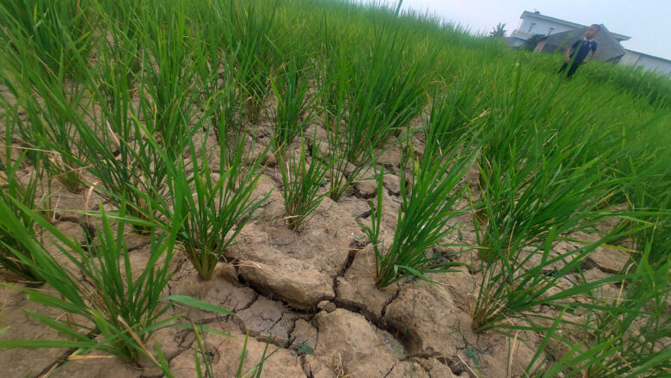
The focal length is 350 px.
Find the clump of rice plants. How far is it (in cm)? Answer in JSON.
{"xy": [421, 209], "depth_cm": 74.4}
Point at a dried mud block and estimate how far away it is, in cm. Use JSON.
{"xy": [298, 256], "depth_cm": 78.8}
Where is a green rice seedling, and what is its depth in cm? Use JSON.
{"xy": [121, 134], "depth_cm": 75.0}
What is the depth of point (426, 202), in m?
0.743
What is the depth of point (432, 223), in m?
0.744
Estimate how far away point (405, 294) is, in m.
0.778
